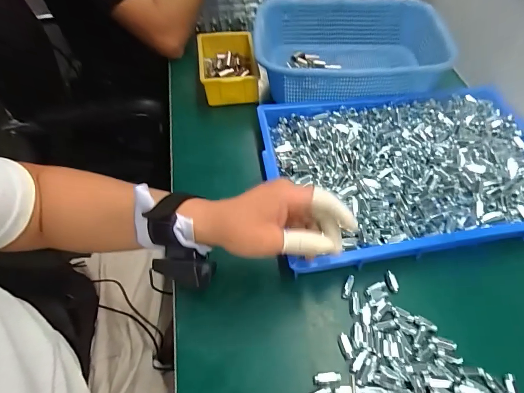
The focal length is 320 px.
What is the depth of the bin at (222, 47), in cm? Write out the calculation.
Edges: (227, 32), (227, 106)
True span ≈ 13.5 cm
Apparent span = 106 - 32 = 74 px
Distance from the camera = focal length × true span / apparent span = 320 × 13.5 / 74 = 58.4 cm
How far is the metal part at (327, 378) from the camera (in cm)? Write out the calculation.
Edges: (313, 380), (341, 377)
True span ≈ 3.0 cm
Apparent span = √((341 - 313)² + (380 - 377)²) = 28 px
Distance from the camera = focal length × true span / apparent span = 320 × 3.0 / 28 = 34.3 cm
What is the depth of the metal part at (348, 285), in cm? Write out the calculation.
Edges: (351, 274), (344, 299)
True span ≈ 3.1 cm
Apparent span = √((351 - 344)² + (299 - 274)²) = 26 px
Distance from the camera = focal length × true span / apparent span = 320 × 3.1 / 26 = 38.2 cm
